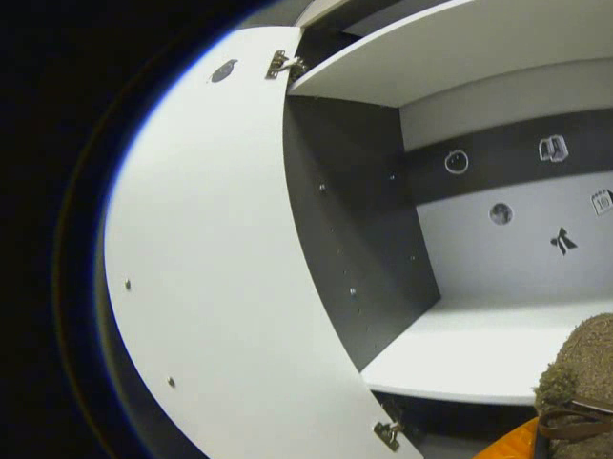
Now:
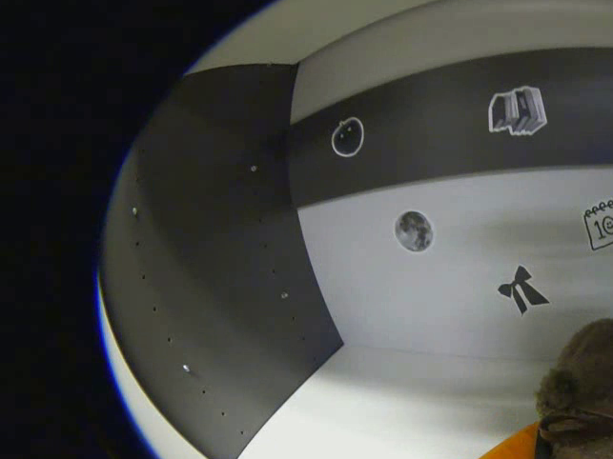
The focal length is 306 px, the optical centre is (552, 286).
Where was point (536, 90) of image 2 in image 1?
[561, 137]
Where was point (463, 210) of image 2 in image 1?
[529, 201]
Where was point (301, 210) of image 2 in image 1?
[419, 206]
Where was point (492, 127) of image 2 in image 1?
[541, 157]
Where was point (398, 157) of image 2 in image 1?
[490, 174]
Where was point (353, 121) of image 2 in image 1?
[459, 152]
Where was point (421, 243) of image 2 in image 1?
[505, 220]
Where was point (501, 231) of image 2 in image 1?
[550, 210]
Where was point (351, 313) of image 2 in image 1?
[453, 270]
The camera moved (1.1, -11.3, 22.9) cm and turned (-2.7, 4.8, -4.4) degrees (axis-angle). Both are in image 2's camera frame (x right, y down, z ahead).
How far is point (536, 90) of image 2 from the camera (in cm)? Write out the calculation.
In image 1: (561, 137)
Lens distortion: too large to triangulate
Depth by eye ≈ 19.4 cm
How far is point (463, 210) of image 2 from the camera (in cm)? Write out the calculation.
In image 1: (529, 201)
Lens distortion: too large to triangulate
Depth by eye ≈ 24.5 cm
